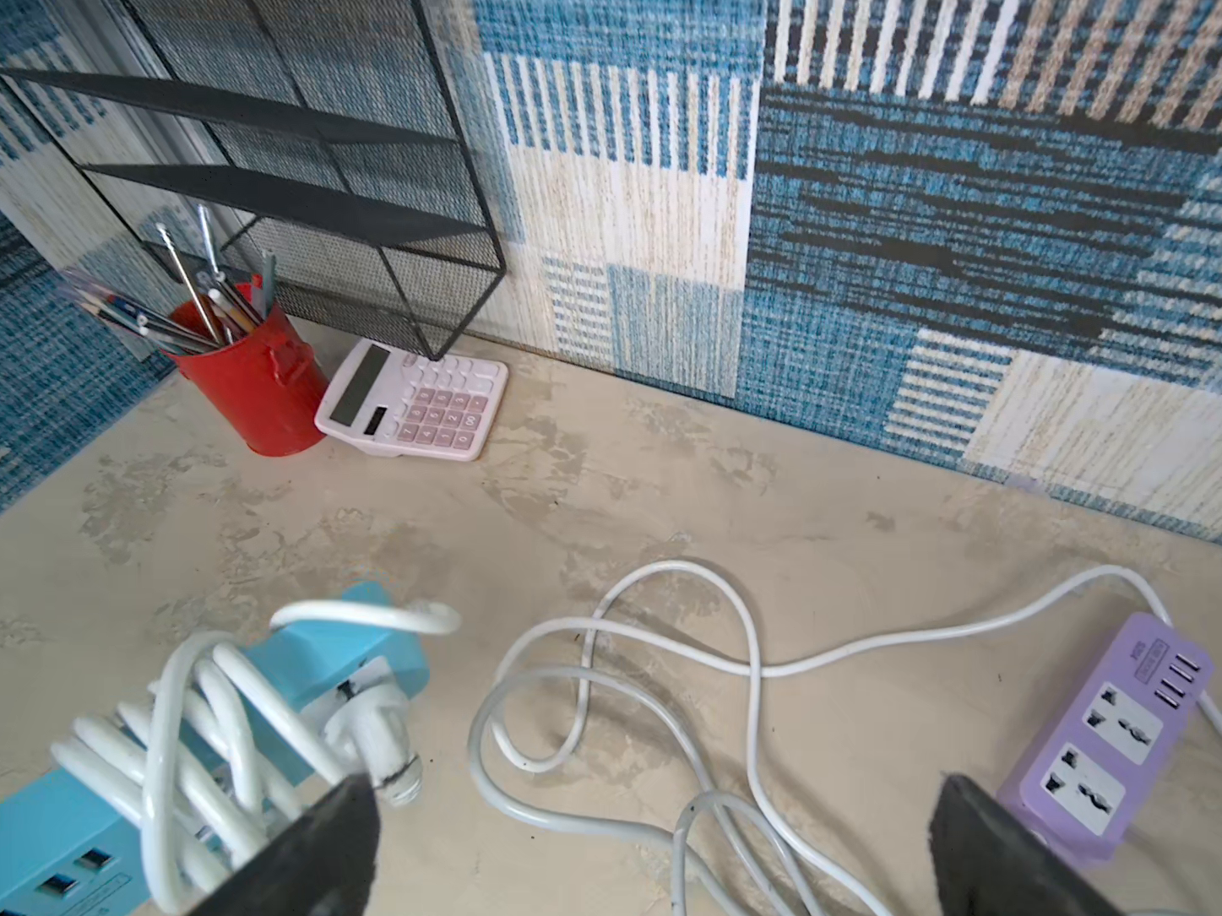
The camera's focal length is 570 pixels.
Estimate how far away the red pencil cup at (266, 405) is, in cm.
49.6
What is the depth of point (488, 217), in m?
0.502
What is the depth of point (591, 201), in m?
0.484
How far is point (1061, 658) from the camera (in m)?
0.395
